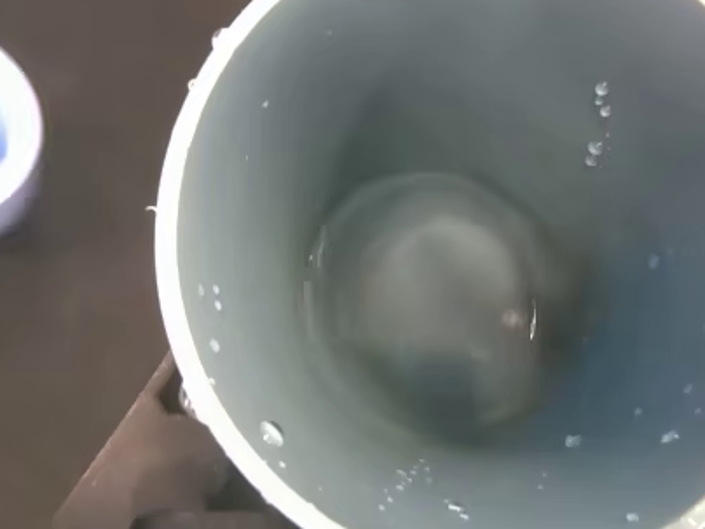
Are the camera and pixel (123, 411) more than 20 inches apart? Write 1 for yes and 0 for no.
0

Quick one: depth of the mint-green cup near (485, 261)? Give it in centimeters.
The camera is 15.6 centimeters from the mint-green cup near (485, 261).

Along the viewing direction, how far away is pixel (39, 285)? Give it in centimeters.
The camera is 29.9 centimeters from pixel (39, 285).

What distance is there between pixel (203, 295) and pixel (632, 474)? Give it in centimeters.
Somewhere around 6.7 centimeters.

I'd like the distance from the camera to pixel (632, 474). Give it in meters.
About 0.080 meters from the camera.

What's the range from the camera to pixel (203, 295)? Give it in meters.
0.077 meters.

